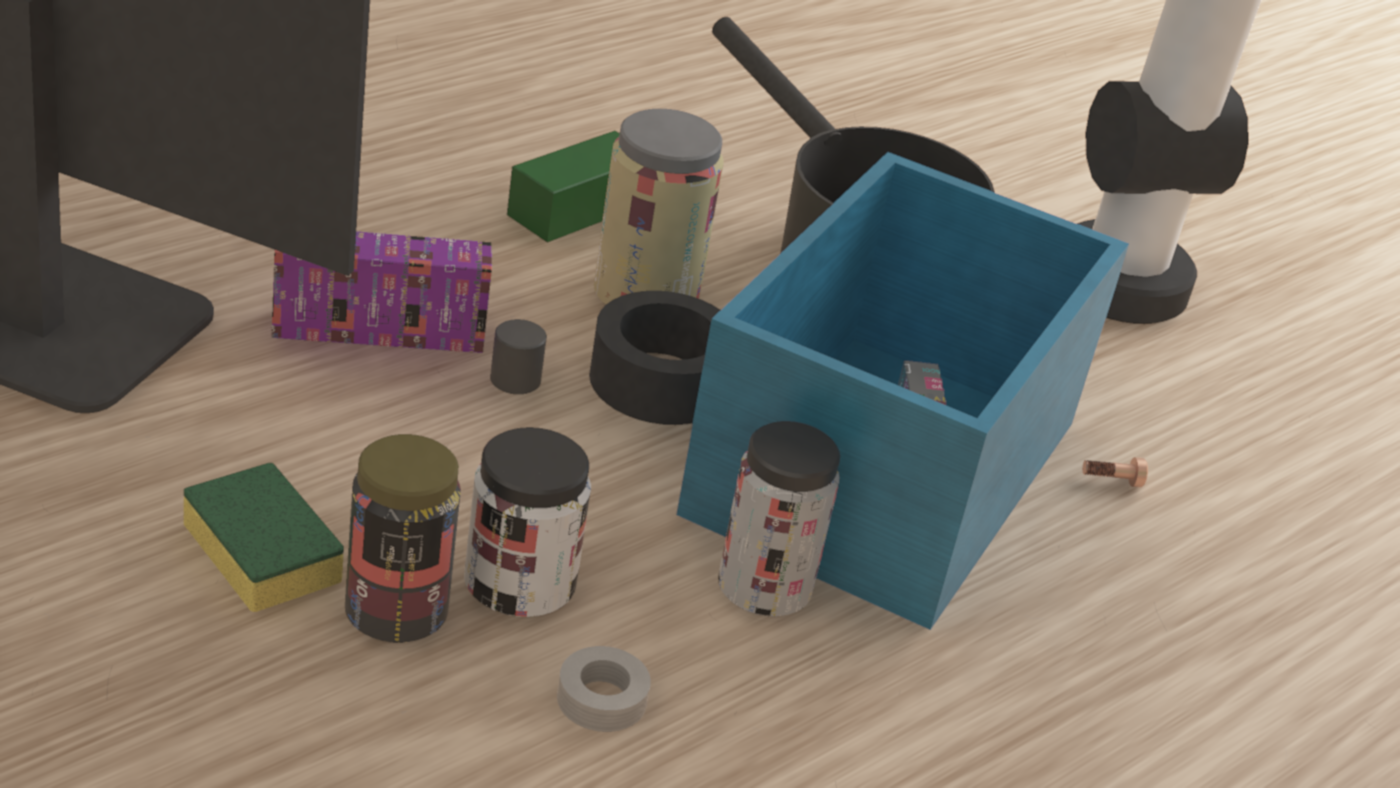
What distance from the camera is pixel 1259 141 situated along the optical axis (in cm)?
210.1

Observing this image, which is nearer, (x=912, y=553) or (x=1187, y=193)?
(x=912, y=553)

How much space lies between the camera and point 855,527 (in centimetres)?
139.7

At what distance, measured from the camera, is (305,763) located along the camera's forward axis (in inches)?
48.26

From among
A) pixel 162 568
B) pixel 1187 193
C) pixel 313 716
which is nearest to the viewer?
pixel 313 716

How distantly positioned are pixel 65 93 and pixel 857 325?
640 mm

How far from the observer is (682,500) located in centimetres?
146.0

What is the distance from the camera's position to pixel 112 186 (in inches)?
56.92

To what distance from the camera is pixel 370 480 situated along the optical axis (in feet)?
4.106

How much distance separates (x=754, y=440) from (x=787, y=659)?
0.487 feet

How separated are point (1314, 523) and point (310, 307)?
78.4 centimetres

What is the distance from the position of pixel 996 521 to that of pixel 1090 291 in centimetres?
17.8

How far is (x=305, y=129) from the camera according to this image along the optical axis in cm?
135.6

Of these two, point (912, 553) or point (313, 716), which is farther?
point (912, 553)

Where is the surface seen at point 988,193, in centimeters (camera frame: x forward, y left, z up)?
(156.9, -22.0, 15.3)

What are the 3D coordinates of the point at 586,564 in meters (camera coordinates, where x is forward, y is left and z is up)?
(1.411, 0.078, -0.117)

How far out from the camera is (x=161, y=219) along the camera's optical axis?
1681mm

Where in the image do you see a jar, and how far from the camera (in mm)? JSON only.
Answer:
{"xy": [527, 522], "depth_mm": 1303}
